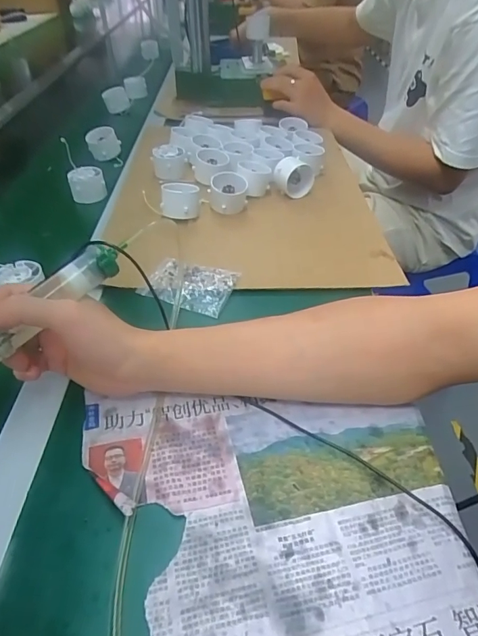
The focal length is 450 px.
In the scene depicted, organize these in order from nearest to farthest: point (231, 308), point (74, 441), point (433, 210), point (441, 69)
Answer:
point (74, 441) < point (231, 308) < point (441, 69) < point (433, 210)

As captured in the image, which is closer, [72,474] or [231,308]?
[72,474]

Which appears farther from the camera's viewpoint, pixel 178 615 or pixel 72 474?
pixel 72 474

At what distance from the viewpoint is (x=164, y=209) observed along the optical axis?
593mm

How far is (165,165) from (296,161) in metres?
0.20

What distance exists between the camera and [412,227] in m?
0.96

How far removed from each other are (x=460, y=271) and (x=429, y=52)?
20.71 inches

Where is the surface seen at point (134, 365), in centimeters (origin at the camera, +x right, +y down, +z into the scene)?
(-8.1, 3.7, 35.1)

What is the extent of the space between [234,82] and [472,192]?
0.54 m

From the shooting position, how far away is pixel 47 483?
1.067ft

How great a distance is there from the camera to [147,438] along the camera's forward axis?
358mm

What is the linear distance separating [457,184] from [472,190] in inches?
2.91

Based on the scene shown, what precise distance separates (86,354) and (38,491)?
102mm

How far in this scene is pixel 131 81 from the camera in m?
1.04

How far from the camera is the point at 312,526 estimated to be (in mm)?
306

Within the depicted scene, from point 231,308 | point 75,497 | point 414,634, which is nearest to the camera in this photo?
point 414,634

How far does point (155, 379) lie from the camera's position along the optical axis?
36.2cm

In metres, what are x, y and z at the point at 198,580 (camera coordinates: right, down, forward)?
(-0.025, 0.162, 0.280)

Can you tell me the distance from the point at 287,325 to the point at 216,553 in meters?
0.17

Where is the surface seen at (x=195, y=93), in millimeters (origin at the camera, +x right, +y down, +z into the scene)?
(-96, -491, 987)

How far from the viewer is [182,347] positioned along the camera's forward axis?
1.192ft

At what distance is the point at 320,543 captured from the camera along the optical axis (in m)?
0.30

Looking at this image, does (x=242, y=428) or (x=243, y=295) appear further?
(x=243, y=295)
